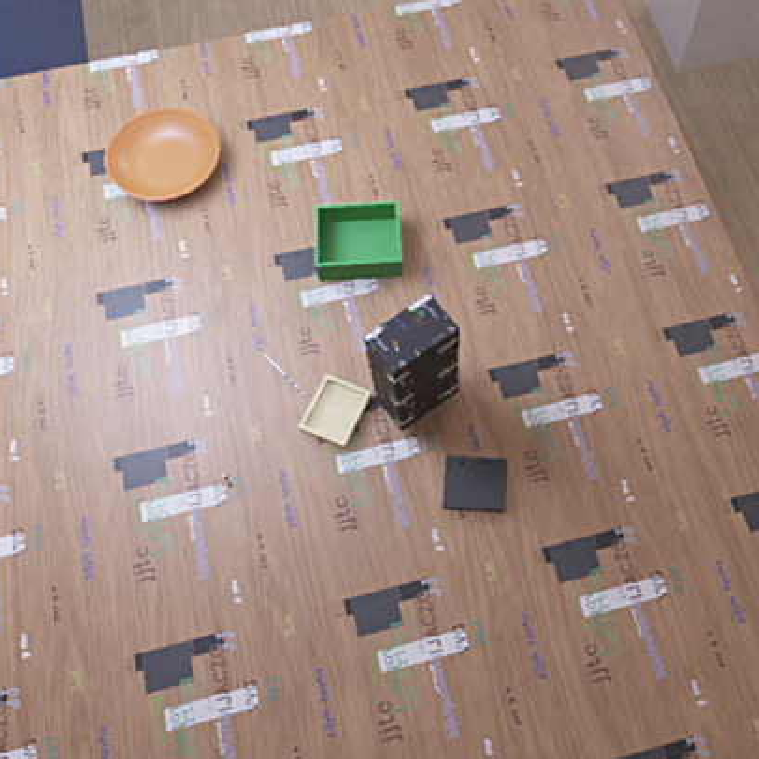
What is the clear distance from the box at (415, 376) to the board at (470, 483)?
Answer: 54mm
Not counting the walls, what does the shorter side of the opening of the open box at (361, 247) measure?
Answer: 78mm
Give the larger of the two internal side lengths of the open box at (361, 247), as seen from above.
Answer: 94mm
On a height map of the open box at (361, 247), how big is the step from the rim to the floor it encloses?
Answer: 33mm
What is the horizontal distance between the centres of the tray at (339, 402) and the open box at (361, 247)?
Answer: 216mm
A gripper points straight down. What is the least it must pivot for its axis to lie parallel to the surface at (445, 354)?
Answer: 0 deg
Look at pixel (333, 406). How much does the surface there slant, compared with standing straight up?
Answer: 90 deg
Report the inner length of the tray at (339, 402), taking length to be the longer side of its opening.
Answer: 61mm
